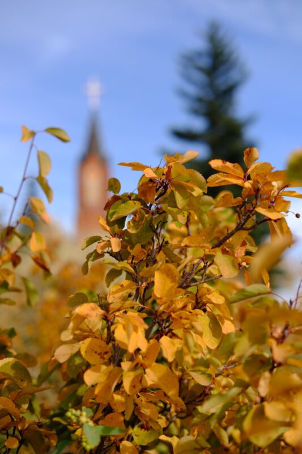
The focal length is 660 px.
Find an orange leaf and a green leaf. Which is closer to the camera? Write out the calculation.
Orange leaf: at (94, 350), depth ≈ 74.1 cm
Green leaf: at (262, 427), depth ≈ 62.7 cm
Depths: 62.7 < 74.1
Answer: green leaf
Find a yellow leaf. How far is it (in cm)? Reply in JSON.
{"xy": [268, 255], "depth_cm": 60.4}
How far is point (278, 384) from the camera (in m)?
0.611
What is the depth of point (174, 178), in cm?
81.1
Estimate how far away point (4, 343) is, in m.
1.030
